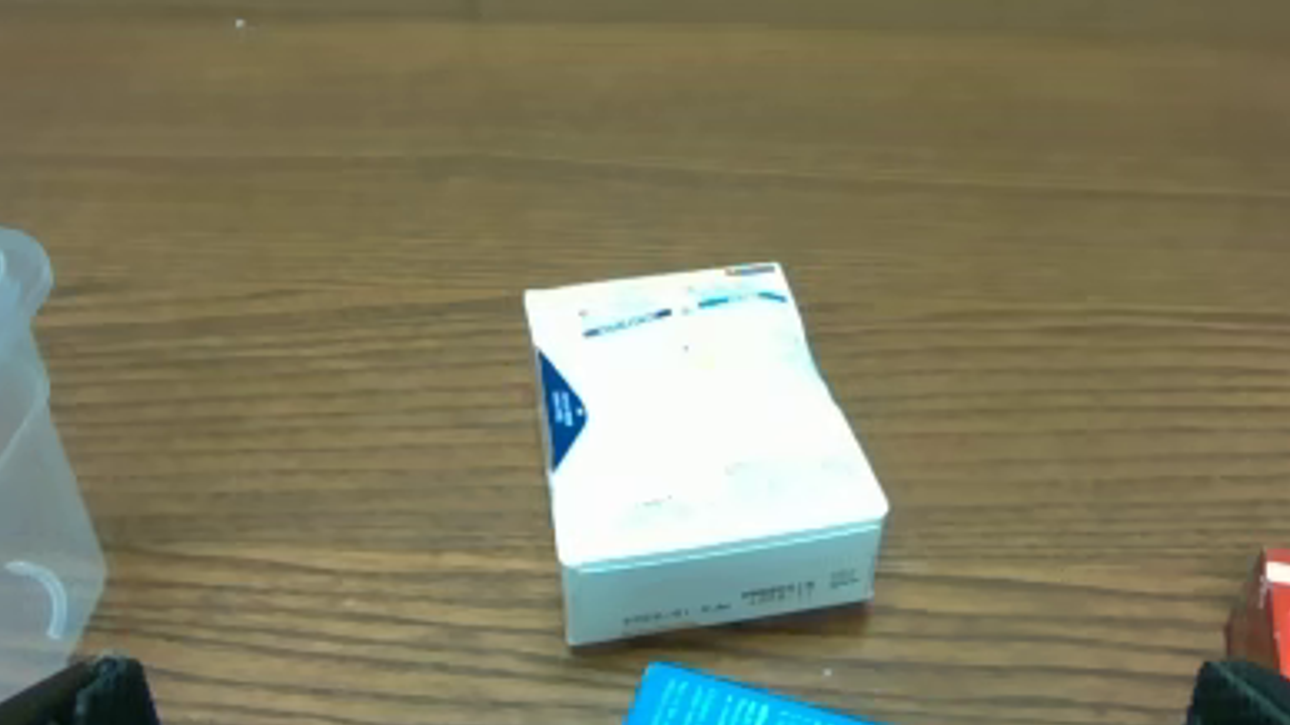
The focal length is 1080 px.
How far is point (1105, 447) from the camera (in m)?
0.333
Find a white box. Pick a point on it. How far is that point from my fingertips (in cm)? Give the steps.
Where the fingertips would meet: pixel (649, 721), depth ≈ 9.5 cm
White box: pixel (716, 497), depth ≈ 26.1 cm
Ahead = object depth − fingertip depth = 26.1 − 9.5 = 16.6 cm
Right of the fingertips ≈ 1.6 cm
Down from the fingertips ≈ 0.7 cm
Total distance = √(ahead² + right² + down²) = √(16.6² + 1.6² + 0.7²) = 16.7 cm
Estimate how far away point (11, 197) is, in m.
0.436
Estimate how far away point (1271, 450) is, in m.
0.333
